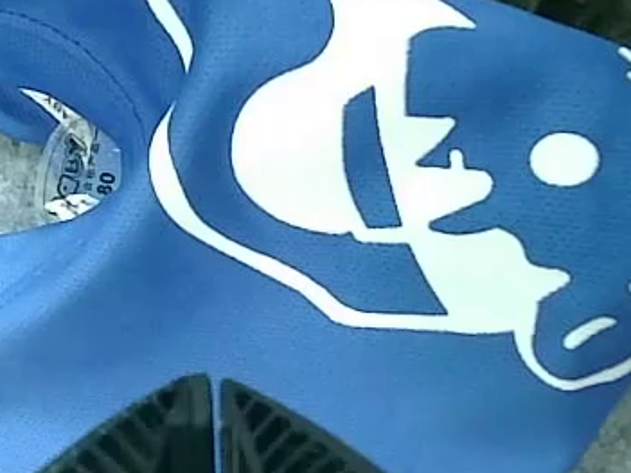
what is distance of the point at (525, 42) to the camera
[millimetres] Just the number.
154
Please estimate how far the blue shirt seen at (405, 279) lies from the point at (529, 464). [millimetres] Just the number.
50
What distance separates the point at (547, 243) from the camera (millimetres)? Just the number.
159
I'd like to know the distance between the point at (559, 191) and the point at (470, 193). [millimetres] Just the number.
16
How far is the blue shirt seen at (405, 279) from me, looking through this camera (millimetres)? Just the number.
170
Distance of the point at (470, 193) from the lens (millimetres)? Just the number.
162
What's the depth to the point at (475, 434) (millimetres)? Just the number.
178
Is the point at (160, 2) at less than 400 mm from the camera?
yes
